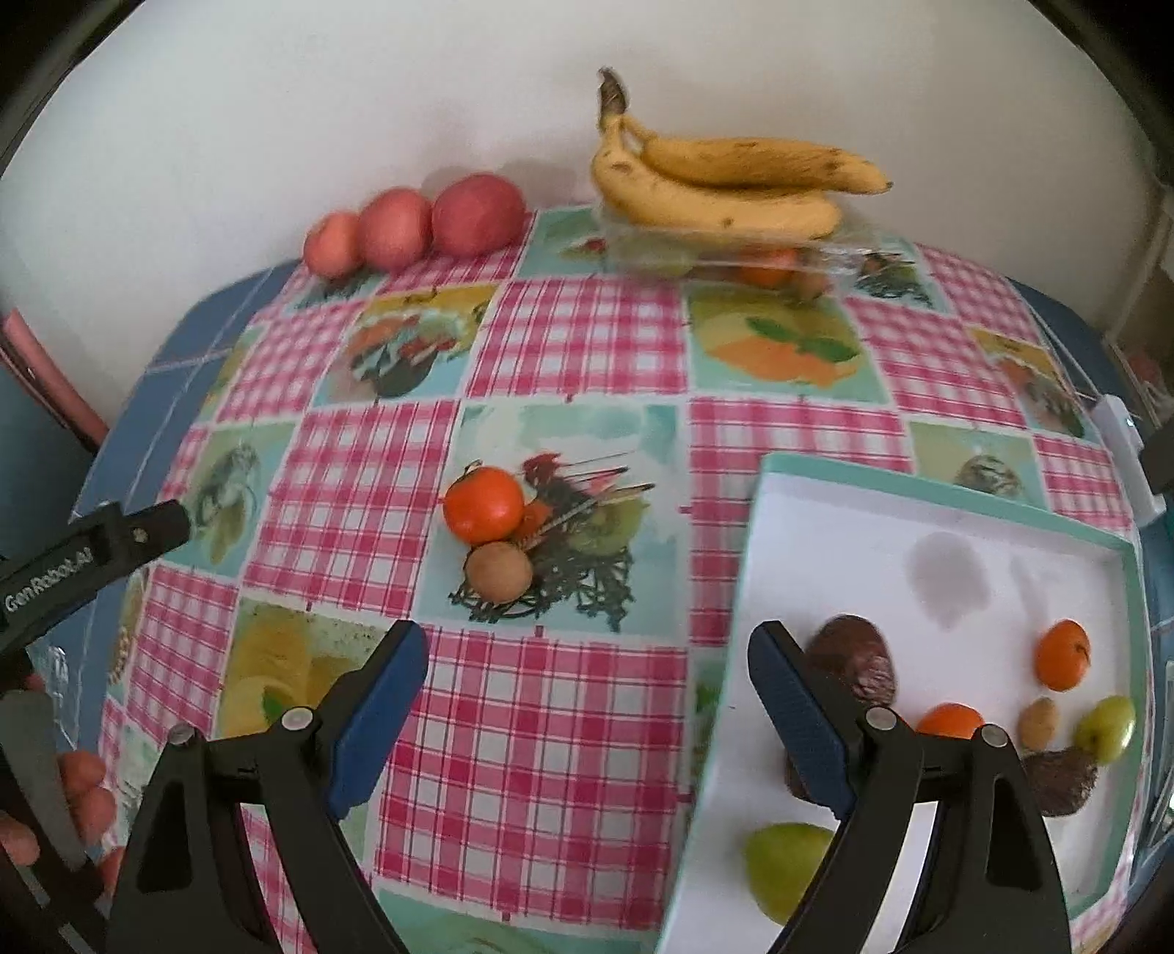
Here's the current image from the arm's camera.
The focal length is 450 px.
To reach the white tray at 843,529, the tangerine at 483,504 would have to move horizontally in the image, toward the right.
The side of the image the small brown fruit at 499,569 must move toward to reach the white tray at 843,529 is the right.
